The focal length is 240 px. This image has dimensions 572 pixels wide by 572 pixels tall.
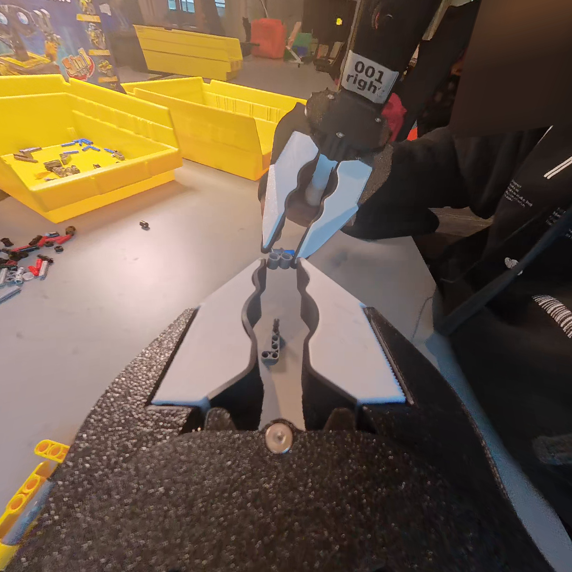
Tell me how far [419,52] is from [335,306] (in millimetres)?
1466

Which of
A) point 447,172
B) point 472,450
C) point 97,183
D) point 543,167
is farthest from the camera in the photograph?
point 447,172

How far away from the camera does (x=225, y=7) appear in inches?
125.75

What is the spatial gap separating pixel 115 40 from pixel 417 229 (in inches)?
38.87

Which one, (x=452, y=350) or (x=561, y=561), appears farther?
(x=452, y=350)

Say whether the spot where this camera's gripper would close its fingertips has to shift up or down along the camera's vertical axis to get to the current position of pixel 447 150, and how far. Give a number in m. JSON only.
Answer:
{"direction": "up", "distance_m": 0.167}

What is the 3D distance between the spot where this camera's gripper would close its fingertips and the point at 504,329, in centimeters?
17.2

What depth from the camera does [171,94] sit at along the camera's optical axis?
1.699 ft

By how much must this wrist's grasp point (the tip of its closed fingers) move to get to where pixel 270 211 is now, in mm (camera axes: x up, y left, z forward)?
(36, 10, 9)

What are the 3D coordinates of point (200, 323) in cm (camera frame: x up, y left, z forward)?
(-1.4, 3.2, 8.8)

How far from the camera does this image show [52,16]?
419 mm

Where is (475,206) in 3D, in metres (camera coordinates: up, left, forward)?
(0.107, -0.256, 0.323)

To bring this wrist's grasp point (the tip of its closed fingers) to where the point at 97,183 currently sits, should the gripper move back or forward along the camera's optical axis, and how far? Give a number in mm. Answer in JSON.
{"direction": "forward", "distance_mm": 152}

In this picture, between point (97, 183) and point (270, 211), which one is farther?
point (97, 183)

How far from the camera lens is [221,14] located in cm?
309.6

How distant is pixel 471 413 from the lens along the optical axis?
0.633 ft

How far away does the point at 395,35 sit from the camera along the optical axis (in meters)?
0.152

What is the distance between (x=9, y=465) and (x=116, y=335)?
9.4cm

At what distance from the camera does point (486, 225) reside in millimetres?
421

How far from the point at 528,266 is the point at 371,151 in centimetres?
15.5

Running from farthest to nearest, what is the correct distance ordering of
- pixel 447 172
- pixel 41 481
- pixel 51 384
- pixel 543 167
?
pixel 447 172
pixel 543 167
pixel 51 384
pixel 41 481

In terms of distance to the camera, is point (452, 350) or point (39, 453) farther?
point (452, 350)

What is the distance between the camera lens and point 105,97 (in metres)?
0.401

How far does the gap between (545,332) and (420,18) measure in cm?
21.0

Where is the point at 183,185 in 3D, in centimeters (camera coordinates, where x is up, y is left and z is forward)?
(17.1, 17.5, 40.9)

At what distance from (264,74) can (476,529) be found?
4.450 feet

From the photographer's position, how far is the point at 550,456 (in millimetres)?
144
